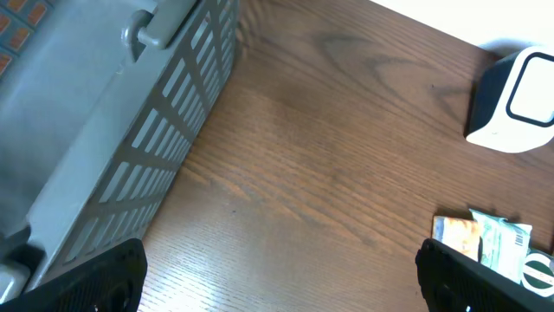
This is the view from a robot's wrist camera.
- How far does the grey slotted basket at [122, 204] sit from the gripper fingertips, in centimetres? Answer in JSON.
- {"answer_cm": 14.9}
